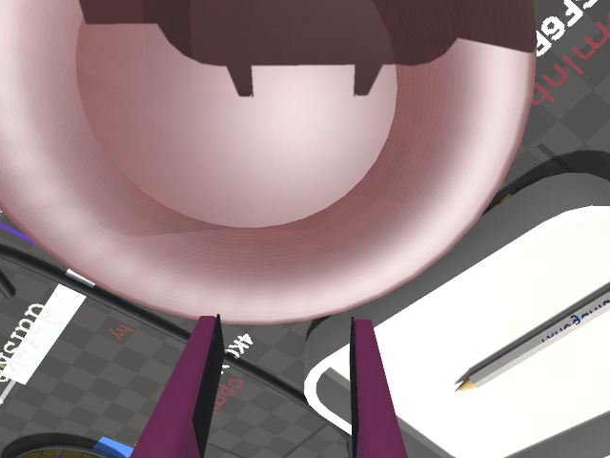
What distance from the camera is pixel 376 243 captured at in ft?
0.750

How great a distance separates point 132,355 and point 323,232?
130 mm

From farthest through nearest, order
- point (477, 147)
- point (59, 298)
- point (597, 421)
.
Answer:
1. point (597, 421)
2. point (59, 298)
3. point (477, 147)

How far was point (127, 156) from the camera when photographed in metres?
0.217

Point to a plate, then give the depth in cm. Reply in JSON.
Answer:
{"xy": [236, 138], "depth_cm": 21.1}

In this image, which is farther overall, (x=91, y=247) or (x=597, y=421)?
(x=597, y=421)

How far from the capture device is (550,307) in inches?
10.27

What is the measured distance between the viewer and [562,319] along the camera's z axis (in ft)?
0.854

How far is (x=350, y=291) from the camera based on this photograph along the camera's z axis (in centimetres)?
23.9

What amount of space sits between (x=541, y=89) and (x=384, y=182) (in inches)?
2.61

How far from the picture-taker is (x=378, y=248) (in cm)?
22.9

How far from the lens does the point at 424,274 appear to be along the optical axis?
0.782ft

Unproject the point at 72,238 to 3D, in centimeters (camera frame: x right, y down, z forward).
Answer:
(-9.4, 0.4, 22.6)

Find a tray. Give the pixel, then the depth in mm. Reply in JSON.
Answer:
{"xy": [565, 385], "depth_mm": 293}

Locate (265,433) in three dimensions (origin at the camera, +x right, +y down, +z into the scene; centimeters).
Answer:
(-2.3, 12.1, 32.7)

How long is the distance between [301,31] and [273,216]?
77mm

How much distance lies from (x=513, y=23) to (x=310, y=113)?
7.4cm

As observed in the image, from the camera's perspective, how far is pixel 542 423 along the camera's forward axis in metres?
0.313

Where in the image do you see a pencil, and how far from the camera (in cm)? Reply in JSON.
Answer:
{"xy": [553, 332], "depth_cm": 26.1}
